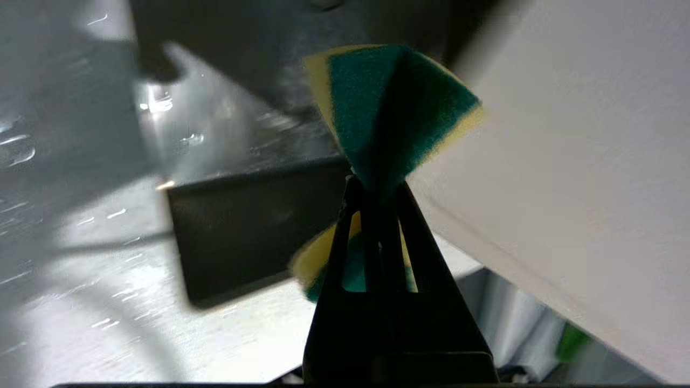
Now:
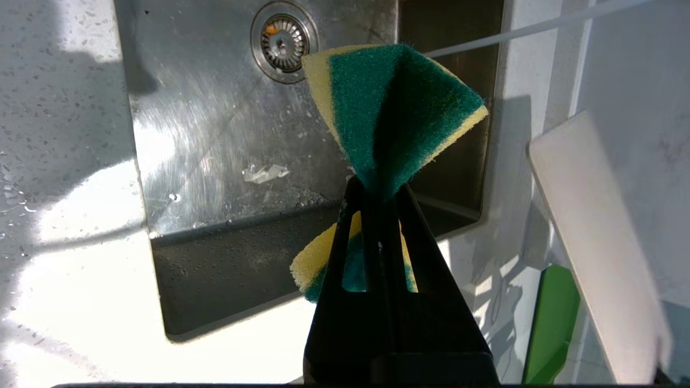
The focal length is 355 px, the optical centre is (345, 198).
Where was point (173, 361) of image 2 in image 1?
[195, 332]
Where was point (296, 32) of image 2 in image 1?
out of view
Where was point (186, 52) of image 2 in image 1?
out of view
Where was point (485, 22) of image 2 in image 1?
out of view
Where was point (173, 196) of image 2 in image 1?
[192, 140]
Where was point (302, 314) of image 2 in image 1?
hidden
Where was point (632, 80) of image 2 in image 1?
out of view
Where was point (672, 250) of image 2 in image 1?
out of view
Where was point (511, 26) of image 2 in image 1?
out of view
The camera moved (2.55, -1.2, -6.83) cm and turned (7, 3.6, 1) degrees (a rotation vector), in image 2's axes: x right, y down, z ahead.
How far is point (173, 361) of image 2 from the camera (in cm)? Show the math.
Same point in image 1: (195, 332)
Lens distortion: small
With the camera's turn undone = (195, 332) rotated by (-7, -3.6, -1) degrees = (161, 392)
Parallax in y = 392 - 361 = 31 px
Pixels from centre = 392 - 198 = 194 px
Depth = (focal length * move down - pixels from centre * move ahead) / parallax = (355 * (-1.2) - 194 * (-6.83)) / 31 = (-426 - (-1325.02)) / 31 = 899.02 / 31 = 29.0 cm
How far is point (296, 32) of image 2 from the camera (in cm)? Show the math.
Same point in image 1: out of view, so can't triangulate
Depth by eye: about 54.1 cm
